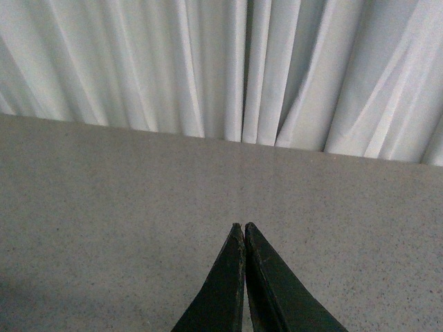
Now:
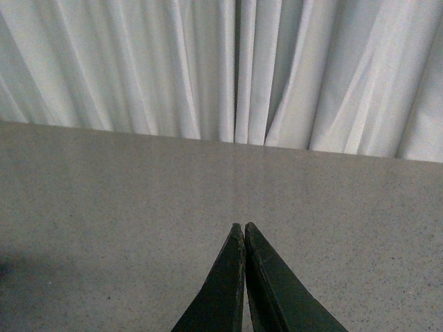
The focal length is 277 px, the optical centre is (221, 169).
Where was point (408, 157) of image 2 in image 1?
[434, 163]
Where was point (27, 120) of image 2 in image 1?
[14, 113]
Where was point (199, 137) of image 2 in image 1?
[202, 135]
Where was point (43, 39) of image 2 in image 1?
[29, 24]
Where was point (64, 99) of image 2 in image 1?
[55, 92]
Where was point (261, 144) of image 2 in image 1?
[272, 144]
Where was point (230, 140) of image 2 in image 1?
[237, 139]
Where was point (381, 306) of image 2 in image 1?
out of view
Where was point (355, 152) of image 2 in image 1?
[376, 156]
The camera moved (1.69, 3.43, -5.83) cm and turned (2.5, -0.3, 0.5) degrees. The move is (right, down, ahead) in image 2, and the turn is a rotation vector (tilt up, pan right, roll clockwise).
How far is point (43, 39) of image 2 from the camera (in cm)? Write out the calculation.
Same point in image 1: (29, 24)
Lens distortion: small
Corrected for the turn = (29, 24) rotated by (-2.5, 0.3, -0.5) degrees = (34, 41)
Parallax in x = 34 - 43 = -9 px, too small to triangulate
Estimated depth ~ 69.3 cm
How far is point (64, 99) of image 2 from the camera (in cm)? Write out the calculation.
Same point in image 1: (55, 92)
Lens distortion: small
Corrected for the turn = (55, 92) rotated by (-2.5, 0.3, -0.5) degrees = (58, 107)
Parallax in y = 107 - 99 = 8 px, too small to triangulate
Estimated depth ~ 78.4 cm
